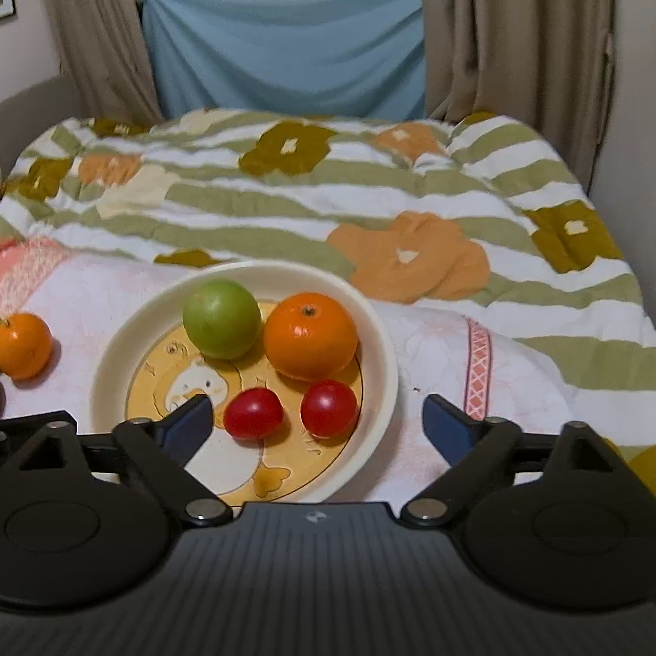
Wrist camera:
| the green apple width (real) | 53mm |
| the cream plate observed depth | 225mm |
